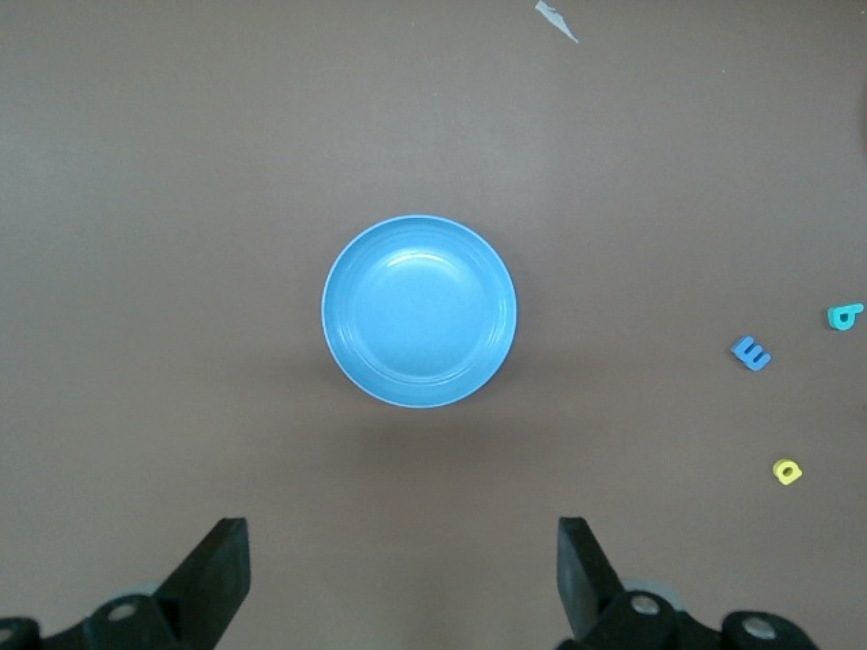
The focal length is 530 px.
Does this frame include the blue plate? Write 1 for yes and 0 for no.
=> 1
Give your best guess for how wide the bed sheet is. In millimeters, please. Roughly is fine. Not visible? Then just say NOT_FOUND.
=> NOT_FOUND
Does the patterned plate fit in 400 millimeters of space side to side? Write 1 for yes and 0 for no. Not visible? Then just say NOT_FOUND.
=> NOT_FOUND
